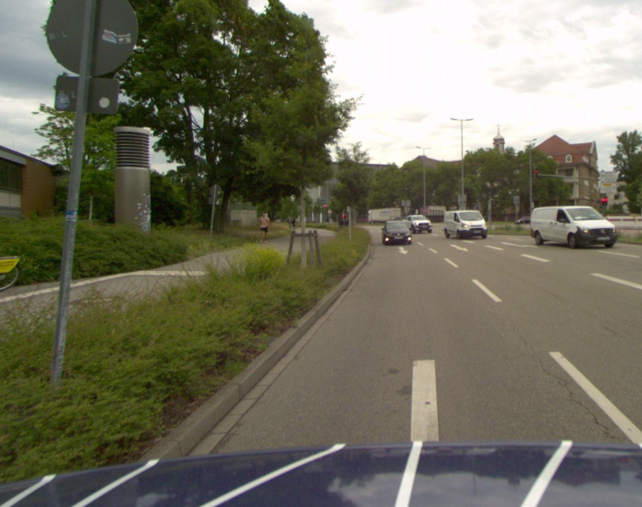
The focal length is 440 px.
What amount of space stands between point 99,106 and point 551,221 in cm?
2005

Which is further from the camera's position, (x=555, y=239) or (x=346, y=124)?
(x=555, y=239)

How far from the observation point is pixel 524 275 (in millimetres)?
11195

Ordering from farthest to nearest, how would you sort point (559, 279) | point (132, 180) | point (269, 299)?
point (132, 180) → point (559, 279) → point (269, 299)

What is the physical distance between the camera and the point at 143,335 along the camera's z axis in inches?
165

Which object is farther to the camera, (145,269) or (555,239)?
(555,239)

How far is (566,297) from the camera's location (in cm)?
794

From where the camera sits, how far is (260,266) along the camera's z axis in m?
7.39

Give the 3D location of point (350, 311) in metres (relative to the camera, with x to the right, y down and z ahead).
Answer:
(0.62, 1.04, 8.21)

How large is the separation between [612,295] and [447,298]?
3.26 metres

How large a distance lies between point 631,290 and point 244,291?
24.8ft

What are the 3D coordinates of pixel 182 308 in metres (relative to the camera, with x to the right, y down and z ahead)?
(-1.49, 0.61, 5.63)

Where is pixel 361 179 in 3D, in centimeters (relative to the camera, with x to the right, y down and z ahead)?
(214, -362, 2148)

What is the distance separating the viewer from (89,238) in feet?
43.0

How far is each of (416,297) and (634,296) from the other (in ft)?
14.0

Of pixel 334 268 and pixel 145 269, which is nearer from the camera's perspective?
pixel 334 268

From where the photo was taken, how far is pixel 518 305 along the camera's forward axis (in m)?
7.61

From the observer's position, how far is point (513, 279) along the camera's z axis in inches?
421

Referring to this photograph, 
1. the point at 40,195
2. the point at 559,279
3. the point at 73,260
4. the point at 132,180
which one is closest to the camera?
the point at 559,279

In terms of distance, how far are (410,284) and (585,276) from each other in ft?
14.8

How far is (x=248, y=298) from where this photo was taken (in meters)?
6.95

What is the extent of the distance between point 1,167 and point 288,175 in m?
21.1

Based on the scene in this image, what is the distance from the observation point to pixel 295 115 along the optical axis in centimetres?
1046
